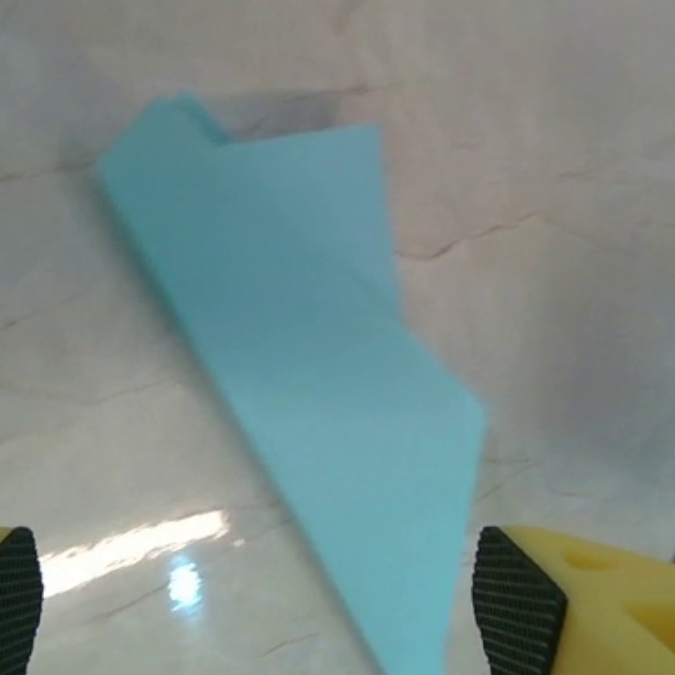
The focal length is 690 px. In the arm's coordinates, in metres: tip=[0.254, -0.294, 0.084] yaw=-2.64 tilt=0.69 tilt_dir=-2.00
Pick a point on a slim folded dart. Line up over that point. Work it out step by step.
Slim folded dart: pixel (311, 388)
Going straight down, the gripper lands at: (81, 449)
Offset right in the image: about 0.062 m
Offset up in the image: about 0.007 m
Image right, in the arm's axes = (cos(yaw), sin(yaw)) = (cos(-2.64), sin(-2.64)) = (-0.877, -0.481)
Image up, in the arm's axes = (-sin(yaw), cos(yaw)) = (0.481, -0.877)
Move = offset right * image right + offset up * image up = 0.062 * (-0.877, -0.481) + 0.007 * (0.481, -0.877) = (-0.051, -0.036) m
Target = tip + move = (0.254, -0.294) + (-0.051, -0.036) = (0.203, -0.330) m
Distance to move = sqrt((-0.051)^2 + (-0.036)^2) = 0.062 m
Lined up before moving (within 0.02 m)? 0.062 >= 0.02, so no
